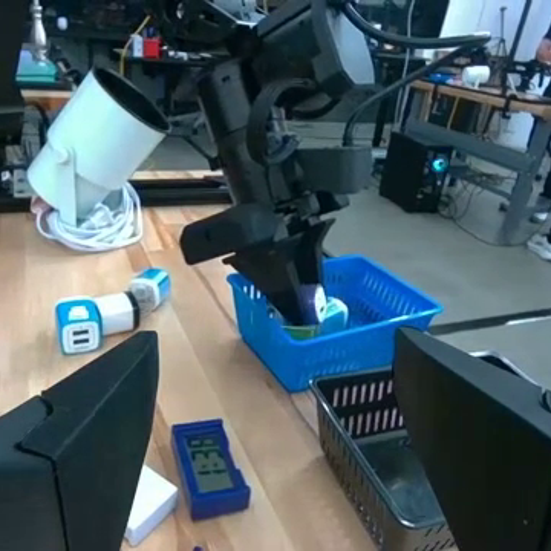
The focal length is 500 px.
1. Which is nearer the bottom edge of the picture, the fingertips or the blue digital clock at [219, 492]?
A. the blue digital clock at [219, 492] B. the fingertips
A. the blue digital clock at [219, 492]
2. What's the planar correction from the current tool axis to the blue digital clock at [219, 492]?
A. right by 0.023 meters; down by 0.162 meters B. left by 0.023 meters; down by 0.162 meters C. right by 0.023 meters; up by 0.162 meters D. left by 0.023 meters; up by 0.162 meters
B. left by 0.023 meters; down by 0.162 meters
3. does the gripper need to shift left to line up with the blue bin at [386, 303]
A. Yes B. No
B. No
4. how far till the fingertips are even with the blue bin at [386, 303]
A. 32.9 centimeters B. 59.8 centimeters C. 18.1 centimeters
A. 32.9 centimeters
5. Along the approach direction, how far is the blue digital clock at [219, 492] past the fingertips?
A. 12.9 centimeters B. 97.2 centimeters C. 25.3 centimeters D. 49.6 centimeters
A. 12.9 centimeters
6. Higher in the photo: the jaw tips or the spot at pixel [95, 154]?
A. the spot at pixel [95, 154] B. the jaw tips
A. the spot at pixel [95, 154]
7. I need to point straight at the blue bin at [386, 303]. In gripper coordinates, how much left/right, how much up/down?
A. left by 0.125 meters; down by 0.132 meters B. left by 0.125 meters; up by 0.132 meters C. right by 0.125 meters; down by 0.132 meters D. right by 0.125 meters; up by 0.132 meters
C. right by 0.125 meters; down by 0.132 meters
